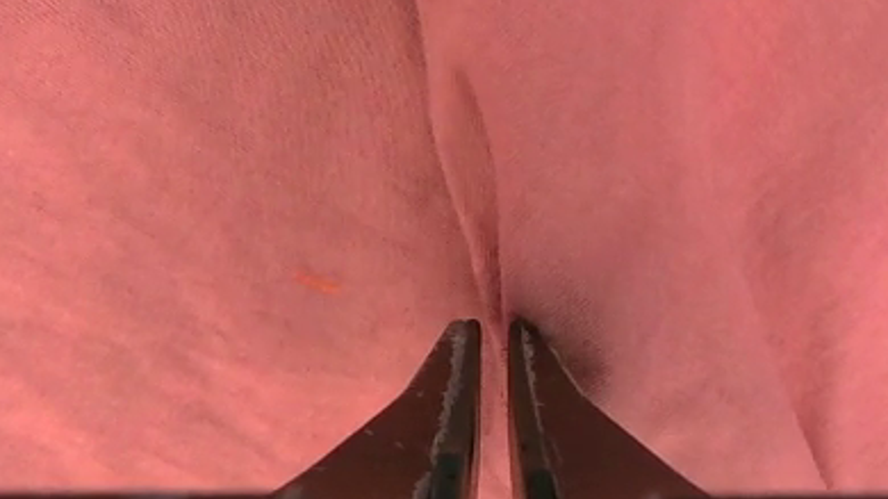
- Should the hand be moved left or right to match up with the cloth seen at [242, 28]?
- left
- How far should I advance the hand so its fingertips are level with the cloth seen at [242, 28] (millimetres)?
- approx. 31 millimetres
